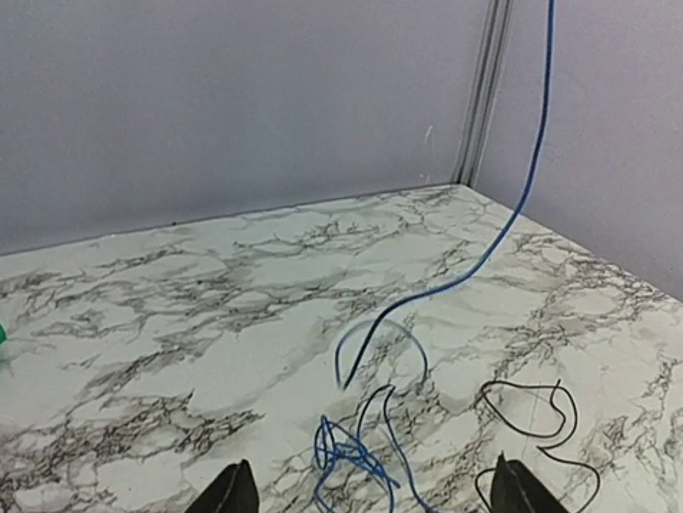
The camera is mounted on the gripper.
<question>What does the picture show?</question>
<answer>A gripper's dark fingertips reach over a white marble-patterned surface with blue and black cords lying on it, in front of plain pale walls.</answer>
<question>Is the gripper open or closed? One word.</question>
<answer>Open</answer>
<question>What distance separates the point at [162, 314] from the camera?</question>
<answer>42.1 centimeters</answer>
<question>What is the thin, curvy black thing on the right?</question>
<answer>A thin black cord or wire</answer>
